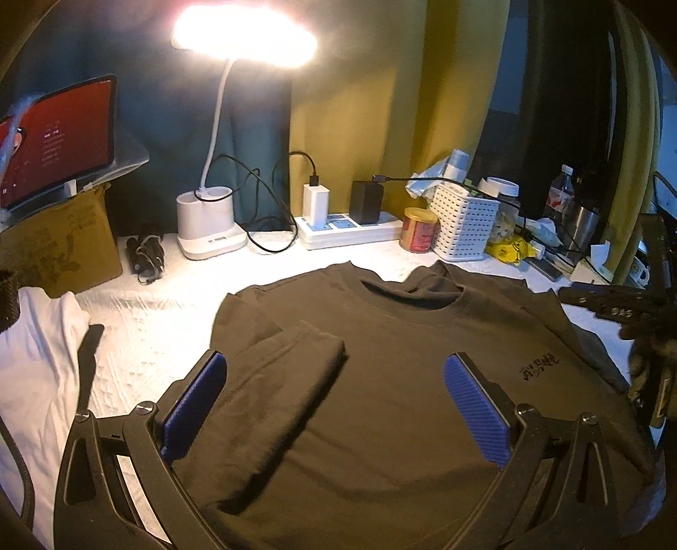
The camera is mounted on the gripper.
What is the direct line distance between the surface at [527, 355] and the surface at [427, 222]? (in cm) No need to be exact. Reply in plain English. Looks like 25 cm.
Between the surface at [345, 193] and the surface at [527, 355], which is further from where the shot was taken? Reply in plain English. The surface at [345, 193] is more distant.
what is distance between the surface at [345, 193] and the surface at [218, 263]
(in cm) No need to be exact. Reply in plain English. 23 cm or so.
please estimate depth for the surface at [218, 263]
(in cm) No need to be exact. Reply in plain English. Maybe 33 cm.
